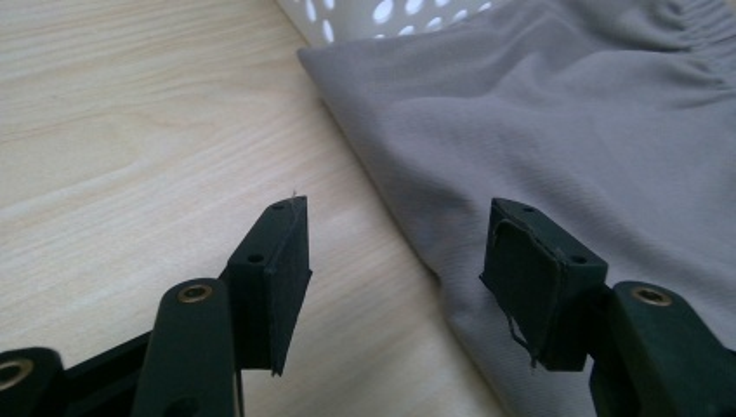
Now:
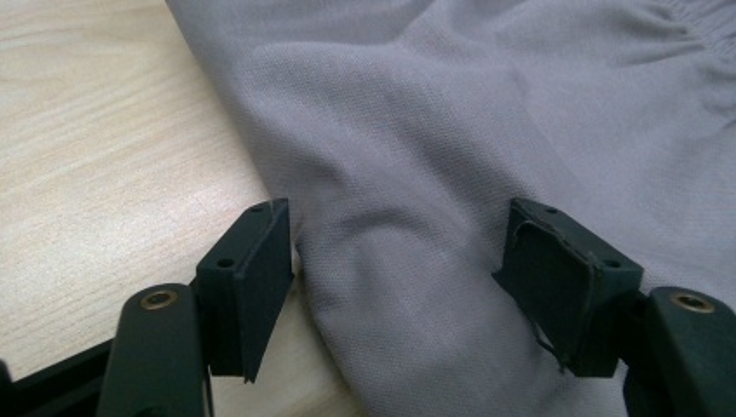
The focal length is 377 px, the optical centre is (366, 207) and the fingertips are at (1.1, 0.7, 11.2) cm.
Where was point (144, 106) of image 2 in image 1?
[280, 145]
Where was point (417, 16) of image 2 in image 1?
[507, 73]
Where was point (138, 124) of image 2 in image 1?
[277, 160]
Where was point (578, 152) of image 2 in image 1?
[645, 181]
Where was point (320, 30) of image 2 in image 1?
[432, 86]
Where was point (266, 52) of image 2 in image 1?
[402, 105]
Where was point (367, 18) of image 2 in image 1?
[464, 74]
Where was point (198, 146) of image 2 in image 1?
[329, 179]
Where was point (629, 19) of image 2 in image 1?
[673, 72]
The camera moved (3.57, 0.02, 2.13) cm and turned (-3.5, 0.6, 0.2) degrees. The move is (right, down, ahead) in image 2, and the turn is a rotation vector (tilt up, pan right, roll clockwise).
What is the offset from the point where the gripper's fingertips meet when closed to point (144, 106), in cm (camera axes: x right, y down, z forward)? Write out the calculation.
Same point in image 1: (280, 145)
Lens distortion: small
Without the rotation = (280, 145) rotated by (3.5, -0.6, -0.2) degrees = (275, 121)
Parallax in x = 275 - 144 = 131 px
Pixels from centre = 275 - 366 = -91 px
Depth = (focal length * move right - pixels from centre * move ahead) / parallax = (377 * 3.57 - (-91) * 2.13) / 131 = (1345.89 - (-193.83)) / 131 = 1539.72 / 131 = 11.8 cm
Right of the camera = (x - centre x) * depth / focal length = (144 - 366) * 11.8 / 377 = -6.9 cm
Down from the camera = (y - centre y) * depth / focal length = (106 - 207) * 11.8 / 377 = -3.2 cm
From the fingertips = (right, down, depth) - fingertips = (-6.9, -3.2, 11.8) - (1.1, 0.7, 11.2) = (-8.0, -3.9, 0.6) cm
Between the fingers? no
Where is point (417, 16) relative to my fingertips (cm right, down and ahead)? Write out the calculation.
Same point in image 1: (507, 73)
Lens distortion: small
Without the rotation = (507, 73) rotated by (3.5, -0.6, -0.2) degrees = (505, 47)
Parallax in x = 505 - 417 = 88 px
Pixels from centre = 505 - 366 = 139 px
Depth = (focal length * move right - pixels from centre * move ahead) / parallax = (377 * 3.57 - 139 * 2.13) / 88 = (1345.89 - 296.07) / 88 = 1049.82 / 88 = 11.9 cm
Right of the camera = (x - centre x) * depth / focal length = (417 - 366) * 11.9 / 377 = 1.6 cm
Down from the camera = (y - centre y) * depth / focal length = (16 - 207) * 11.9 / 377 = -6.0 cm
From the fingertips = (right, down, depth) - fingertips = (1.6, -6.0, 11.9) - (1.1, 0.7, 11.2) = (0.5, -6.7, 0.7) cm
Between the fingers? no
